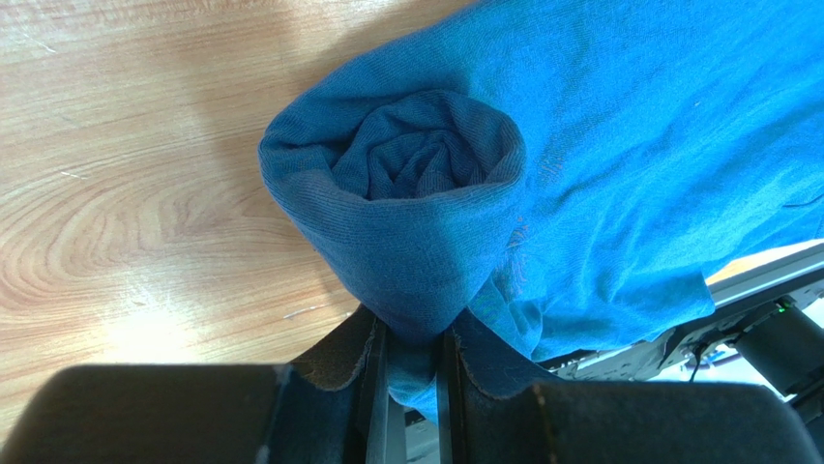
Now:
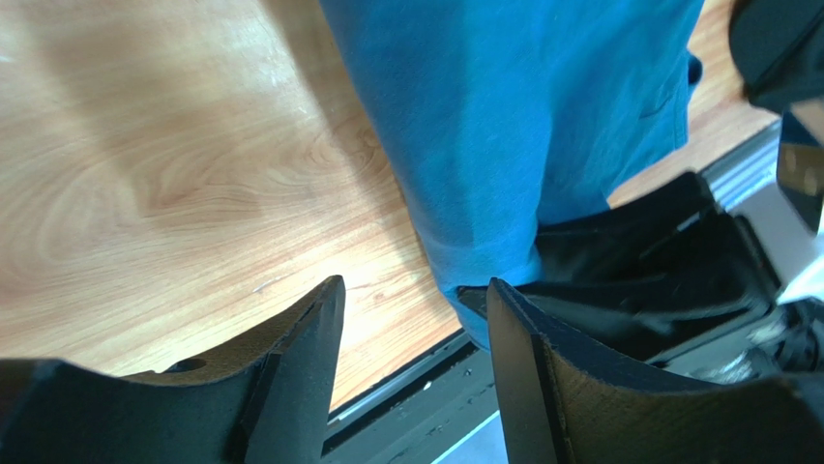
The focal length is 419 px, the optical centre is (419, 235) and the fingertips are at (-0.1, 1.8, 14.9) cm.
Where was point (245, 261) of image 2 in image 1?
[278, 290]
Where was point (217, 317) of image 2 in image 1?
[241, 337]
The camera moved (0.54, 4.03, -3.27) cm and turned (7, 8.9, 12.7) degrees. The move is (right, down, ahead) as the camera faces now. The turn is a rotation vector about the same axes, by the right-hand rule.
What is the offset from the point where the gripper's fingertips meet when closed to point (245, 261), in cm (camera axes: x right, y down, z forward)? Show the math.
Match in image 1: (278, 290)
Lens distortion: small
Without the rotation = (278, 290) rotated by (-7, -8.9, -12.7) degrees = (219, 389)
Parallax in y = 389 − 261 = 128 px
Pixels from centre = 389 − 235 = 154 px
Depth = (focal length × move down − pixels from centre × move ahead) ÷ parallax = (419 × 4.03 − 154 × (-3.27)) ÷ 128 = (1688.57 − (-503.58)) ÷ 128 = 2192.15 ÷ 128 = 17.1 cm
Right of the camera = (x − centre x) × depth ÷ focal length = (245 − 419) × 17.1 ÷ 419 = -7.1 cm
Down from the camera = (y − centre y) × depth ÷ focal length = (261 − 235) × 17.1 ÷ 419 = 1.1 cm
From the fingertips = (right, down, depth) − fingertips = (-7.1, 1.1, 17.1) − (-0.1, 1.8, 14.9) = (-7.0, -0.7, 2.2) cm
Between the fingers? no
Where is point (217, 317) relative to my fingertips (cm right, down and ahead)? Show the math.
Match in image 1: (241, 337)
Lens distortion: small
Without the rotation = (241, 337) rotated by (-7, -8.9, -12.7) degrees = (185, 454)
Parallax in y = 454 − 317 = 137 px
Pixels from centre = 454 − 235 = 219 px
Depth = (focal length × move down − pixels from centre × move ahead) ÷ parallax = (419 × 4.03 − 219 × (-3.27)) ÷ 137 = (1688.57 − (-716.13)) ÷ 137 = 2404.7 ÷ 137 = 17.6 cm
Right of the camera = (x − centre x) × depth ÷ focal length = (217 − 419) × 17.6 ÷ 419 = -8.5 cm
Down from the camera = (y − centre y) × depth ÷ focal length = (317 − 235) × 17.6 ÷ 419 = 3.4 cm
From the fingertips = (right, down, depth) − fingertips = (-8.5, 3.4, 17.6) − (-0.1, 1.8, 14.9) = (-8.4, 1.6, 2.7) cm
Between the fingers? no
